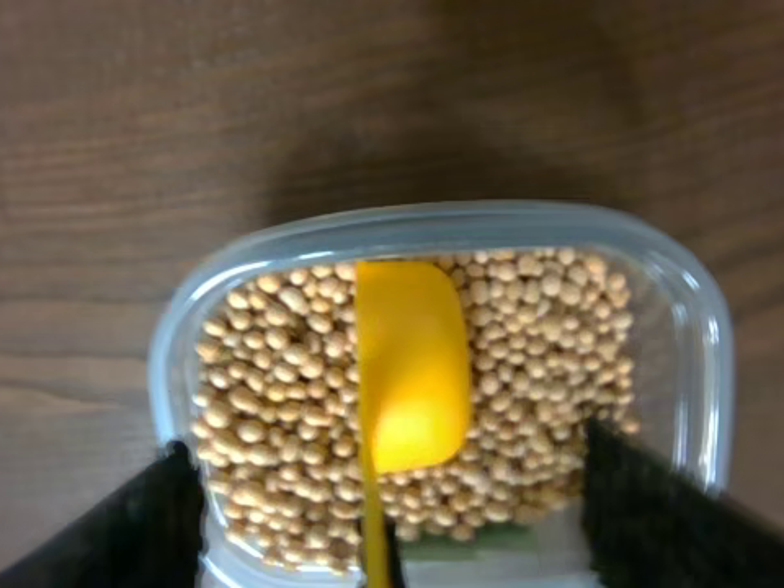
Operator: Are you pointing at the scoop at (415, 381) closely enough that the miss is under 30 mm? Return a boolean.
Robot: True
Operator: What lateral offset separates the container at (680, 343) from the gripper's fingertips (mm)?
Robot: Right 86 mm
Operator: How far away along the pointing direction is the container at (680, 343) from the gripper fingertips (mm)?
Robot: 59 mm
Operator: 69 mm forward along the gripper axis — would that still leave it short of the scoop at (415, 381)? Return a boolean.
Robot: False
